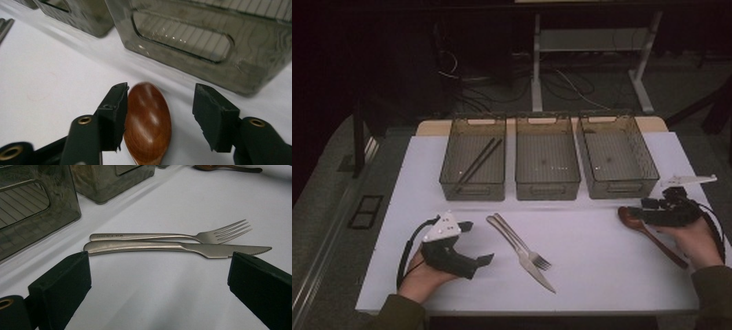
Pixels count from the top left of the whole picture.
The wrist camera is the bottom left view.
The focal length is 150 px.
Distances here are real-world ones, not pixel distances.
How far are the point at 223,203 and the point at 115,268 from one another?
0.223 m

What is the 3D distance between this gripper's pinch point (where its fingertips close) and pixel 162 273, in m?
0.046

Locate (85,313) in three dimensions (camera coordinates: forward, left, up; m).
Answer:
(0.123, 0.050, -0.054)

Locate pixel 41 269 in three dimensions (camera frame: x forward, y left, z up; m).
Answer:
(0.146, 0.103, -0.022)

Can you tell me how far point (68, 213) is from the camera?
17.8 cm

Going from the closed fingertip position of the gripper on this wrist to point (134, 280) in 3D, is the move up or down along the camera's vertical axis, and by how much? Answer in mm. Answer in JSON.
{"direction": "down", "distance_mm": 25}

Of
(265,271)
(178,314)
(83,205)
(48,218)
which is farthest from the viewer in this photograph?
(83,205)

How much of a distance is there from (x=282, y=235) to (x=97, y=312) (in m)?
0.264

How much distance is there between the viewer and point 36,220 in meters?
0.151

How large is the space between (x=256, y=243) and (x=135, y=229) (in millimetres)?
162

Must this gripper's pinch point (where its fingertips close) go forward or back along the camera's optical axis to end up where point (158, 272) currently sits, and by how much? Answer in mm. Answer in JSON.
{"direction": "forward", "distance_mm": 42}

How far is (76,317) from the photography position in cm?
12.0

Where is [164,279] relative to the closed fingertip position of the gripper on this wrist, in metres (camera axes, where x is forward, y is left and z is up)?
(0.037, -0.009, -0.025)

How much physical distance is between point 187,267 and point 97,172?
161mm

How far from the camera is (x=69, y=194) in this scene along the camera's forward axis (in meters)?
0.168

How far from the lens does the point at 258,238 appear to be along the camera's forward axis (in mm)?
207

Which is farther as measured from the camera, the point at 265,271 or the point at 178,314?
the point at 178,314

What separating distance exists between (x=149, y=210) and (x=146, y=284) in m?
0.123

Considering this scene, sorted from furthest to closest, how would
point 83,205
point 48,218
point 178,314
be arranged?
point 83,205
point 48,218
point 178,314

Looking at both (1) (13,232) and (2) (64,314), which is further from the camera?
(1) (13,232)

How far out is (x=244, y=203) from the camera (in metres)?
0.267

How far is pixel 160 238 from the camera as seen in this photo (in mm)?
186

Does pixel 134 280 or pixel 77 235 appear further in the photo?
pixel 77 235

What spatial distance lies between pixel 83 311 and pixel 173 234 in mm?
131

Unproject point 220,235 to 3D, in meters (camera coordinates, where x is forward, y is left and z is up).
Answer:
(0.203, -0.102, 0.017)

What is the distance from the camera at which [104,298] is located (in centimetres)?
13.3

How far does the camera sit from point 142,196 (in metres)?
0.251
